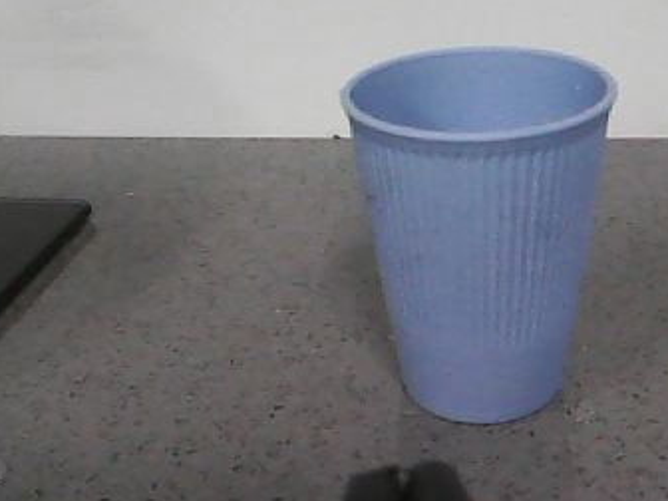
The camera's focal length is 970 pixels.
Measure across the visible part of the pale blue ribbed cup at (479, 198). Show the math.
Actual span ≈ 12.5 cm
Endpoints: (479, 48), (479, 422)
Apparent span = 422 − 48 = 374 px
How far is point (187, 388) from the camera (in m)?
0.349
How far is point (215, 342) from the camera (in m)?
0.375
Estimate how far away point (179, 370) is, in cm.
35.9
